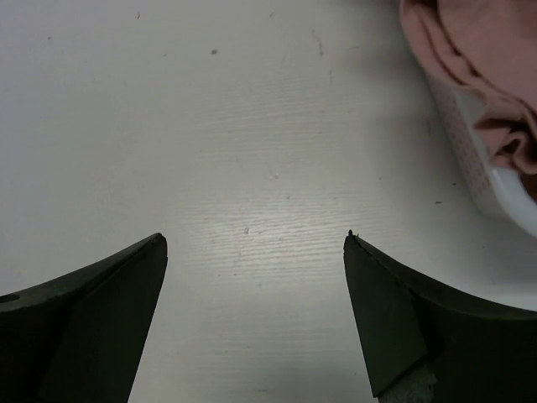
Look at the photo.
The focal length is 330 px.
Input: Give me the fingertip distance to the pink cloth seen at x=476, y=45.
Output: 0.173 m
